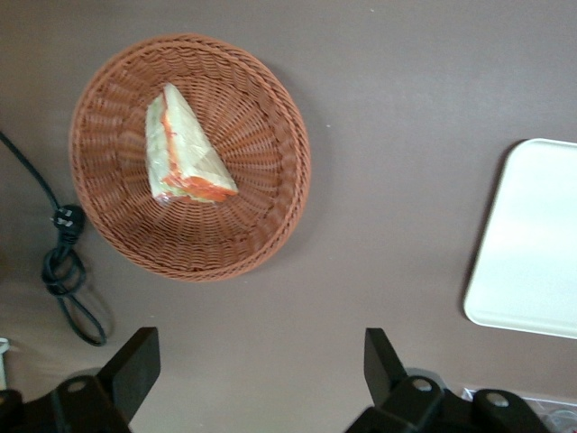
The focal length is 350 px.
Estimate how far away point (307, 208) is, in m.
0.48
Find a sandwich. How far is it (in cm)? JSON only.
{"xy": [184, 150], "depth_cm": 35.9}
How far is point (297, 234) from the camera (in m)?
0.49
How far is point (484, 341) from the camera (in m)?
0.52
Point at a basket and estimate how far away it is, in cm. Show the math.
Location: (270, 234)
Opposite edges: (170, 36), (210, 279)
Apparent size = sqrt((210 - 170)^2 + (279 - 36)^2) = 246 px
Actual size: about 28.7 cm
Distance from the camera = focal length * actual size / apparent size = 350 * 28.7 / 246 = 40.8 cm
